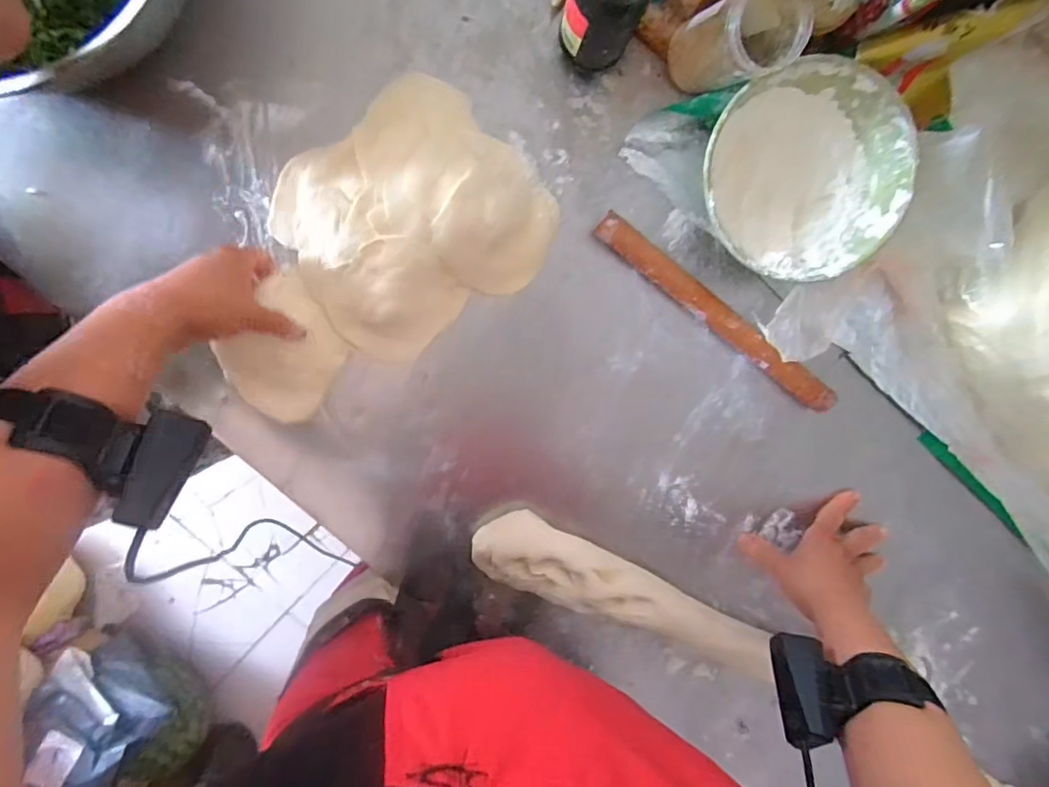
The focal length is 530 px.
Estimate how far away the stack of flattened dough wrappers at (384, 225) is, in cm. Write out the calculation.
Opposite edges: (224, 376), (520, 151)
Real span ~ 32.3 cm
Apparent span = sqrt((520 - 224)**2 + (376 - 151)**2) = 372 px
Depth = focal length * real span / apparent span = 530 * 32.3 / 372 = 46.0 cm
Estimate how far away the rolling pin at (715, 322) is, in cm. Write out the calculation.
Opposite edges: (601, 222), (829, 408)
Real span ~ 27.7 cm
Apparent span = sqrt((829 - 601)**2 + (408 - 222)**2) = 294 px
Depth = focal length * real span / apparent span = 530 * 27.7 / 294 = 49.9 cm
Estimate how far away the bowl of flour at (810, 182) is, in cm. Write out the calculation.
Opposite edges: (810, 55), (810, 282)
Real span ~ 19.8 cm
Apparent span = 282 - 55 = 227 px
Depth = focal length * real span / apparent span = 530 * 19.8 / 227 = 46.2 cm
